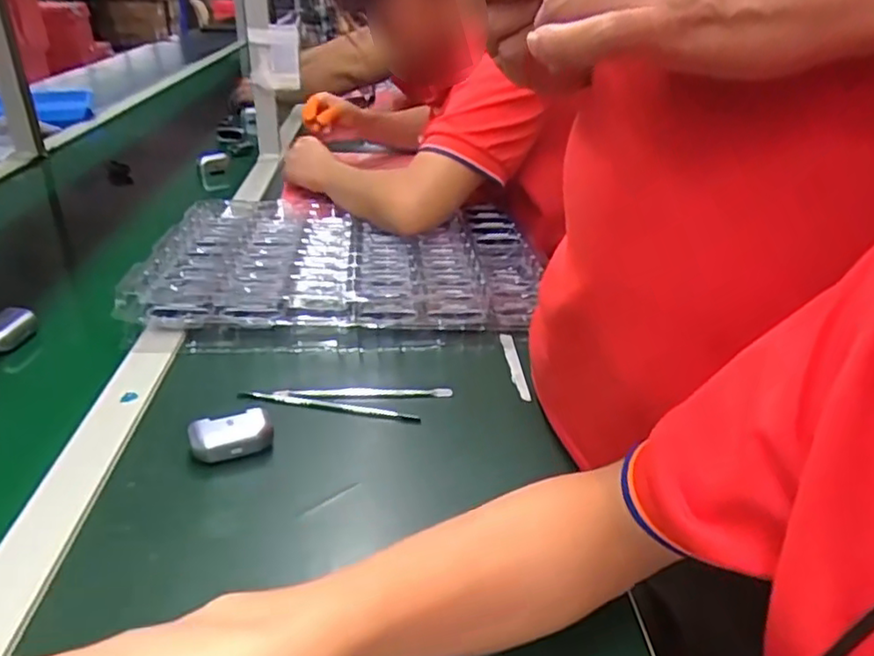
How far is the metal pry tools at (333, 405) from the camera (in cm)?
55.5
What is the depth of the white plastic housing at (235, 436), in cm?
49.3
